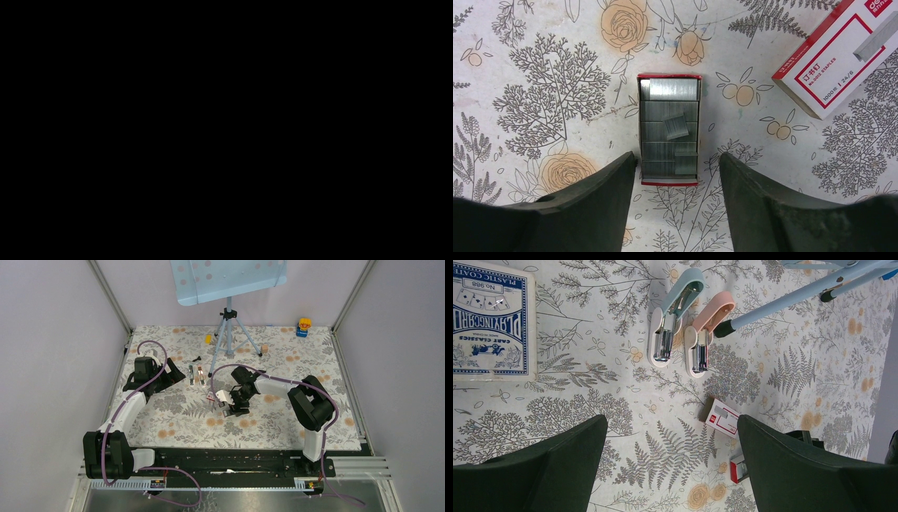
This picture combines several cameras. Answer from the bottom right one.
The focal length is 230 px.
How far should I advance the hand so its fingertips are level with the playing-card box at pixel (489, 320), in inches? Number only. 3
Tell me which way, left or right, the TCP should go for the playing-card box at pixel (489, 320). left
